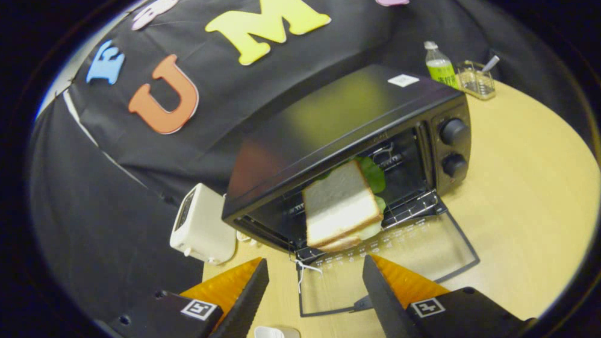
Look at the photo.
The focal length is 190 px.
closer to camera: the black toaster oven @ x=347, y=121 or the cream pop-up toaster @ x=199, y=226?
The closer one is the black toaster oven.

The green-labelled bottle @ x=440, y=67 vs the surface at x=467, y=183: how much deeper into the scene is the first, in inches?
1.5 in.

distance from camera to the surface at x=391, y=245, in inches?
The camera is 9.9 in from the surface at x=391, y=245.

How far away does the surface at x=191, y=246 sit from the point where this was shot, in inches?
Somewhere near 15.1 in.

